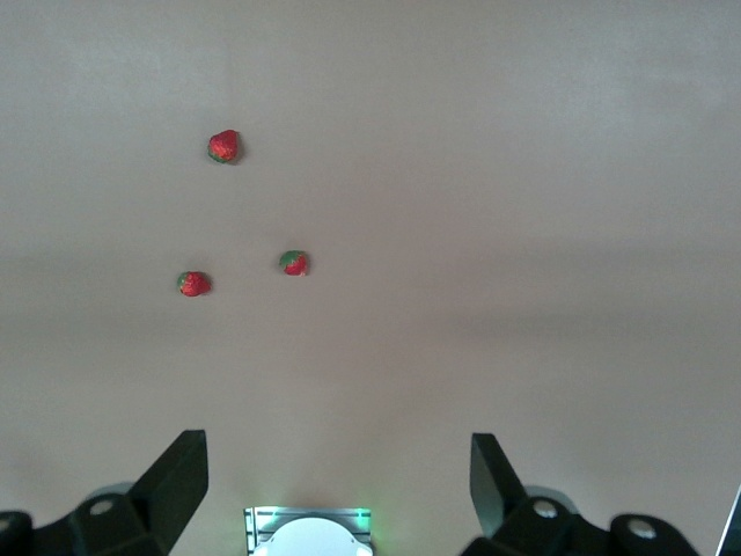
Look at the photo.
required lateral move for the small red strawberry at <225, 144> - Left.
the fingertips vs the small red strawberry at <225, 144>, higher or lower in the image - Lower.
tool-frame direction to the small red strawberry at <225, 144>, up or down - Up.
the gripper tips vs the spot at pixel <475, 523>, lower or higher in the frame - Higher.
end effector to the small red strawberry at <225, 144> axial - 0.363 metres.
